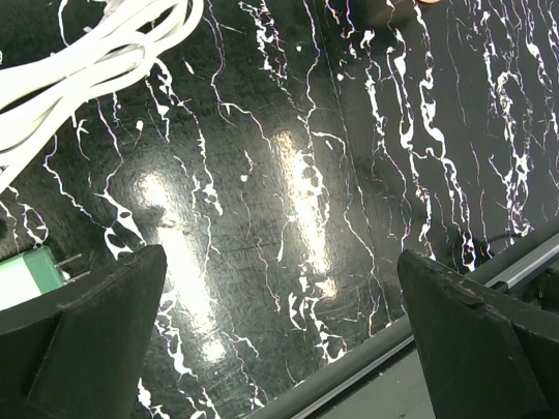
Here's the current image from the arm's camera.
real distance the spot at x=515, y=131 to the spot at x=77, y=368: 56.3 centimetres
real distance the spot at x=531, y=65 to the spot at x=465, y=82: 13.9 centimetres
real distance the spot at x=454, y=325 to the spot at x=236, y=307: 25.5 centimetres
the spot at x=465, y=82 camera range: 46.0 centimetres
estimated depth of the spot at x=517, y=127: 51.1 centimetres
nearer item, the spot at x=77, y=368 vs the spot at x=236, y=307: the spot at x=77, y=368
closer to viewer the spot at x=531, y=65 vs the spot at x=454, y=325: the spot at x=454, y=325
